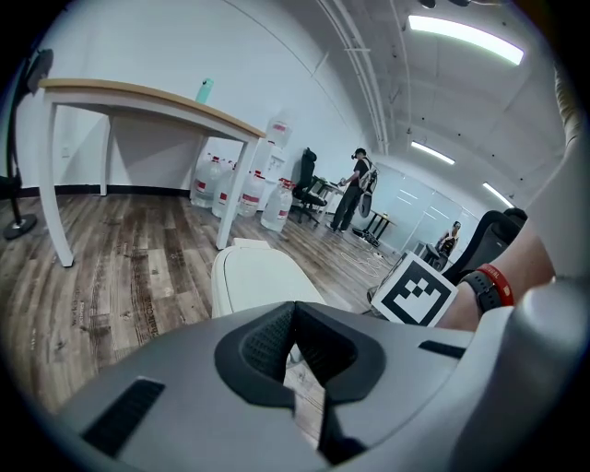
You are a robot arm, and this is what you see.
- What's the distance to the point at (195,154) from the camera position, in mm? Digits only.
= 1296
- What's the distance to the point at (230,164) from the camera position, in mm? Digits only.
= 1278
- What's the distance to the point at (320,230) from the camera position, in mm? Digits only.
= 2618
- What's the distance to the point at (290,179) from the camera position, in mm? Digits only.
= 2647
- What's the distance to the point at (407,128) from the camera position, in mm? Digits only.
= 3426
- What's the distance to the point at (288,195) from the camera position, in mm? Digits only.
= 1577
